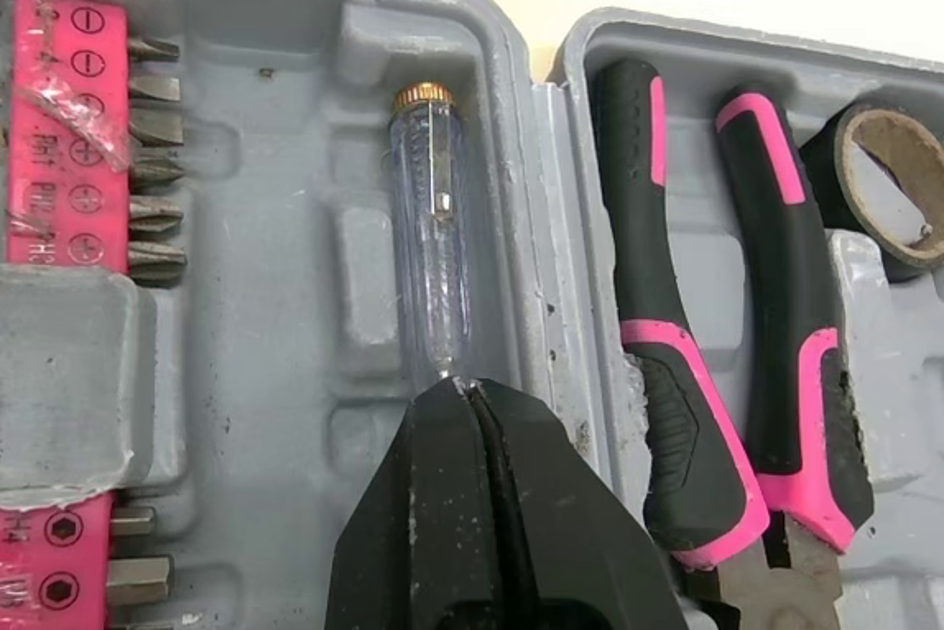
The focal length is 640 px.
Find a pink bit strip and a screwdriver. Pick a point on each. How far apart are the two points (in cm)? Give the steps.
Pink bit strip: pixel (638, 331), depth ≈ 11.7 cm
Screwdriver: pixel (704, 507), depth ≈ 11.0 cm
Gap in the image plane ≈ 3.2 cm
Depth gap = 11.7 − 11.0 = 0.7 cm
Straight-line distance = √(gap in the image plane² + depth gap²) = √(3.2² + 0.7²) = 3.3 cm
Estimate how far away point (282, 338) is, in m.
0.104
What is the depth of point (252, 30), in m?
0.113
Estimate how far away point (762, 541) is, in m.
0.113
